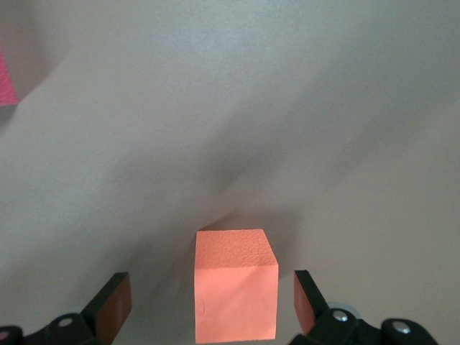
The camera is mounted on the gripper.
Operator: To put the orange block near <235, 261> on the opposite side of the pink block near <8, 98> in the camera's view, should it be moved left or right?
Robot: left
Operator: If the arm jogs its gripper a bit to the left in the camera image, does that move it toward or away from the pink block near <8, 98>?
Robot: toward
